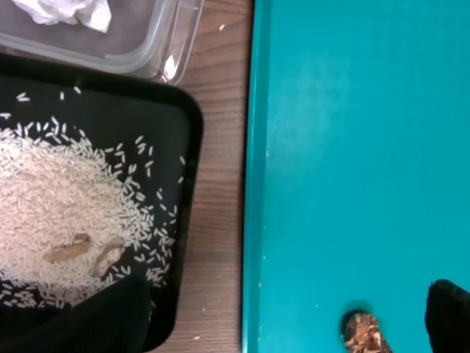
Relative to the jaws, the side-to-side position of the black tray at <123, 108> is 123 millimeters to the left.
Ignoring sideways offset, the black tray at <123, 108> is ahead of the fingertips along the gripper's pointing direction by 182 millimeters.
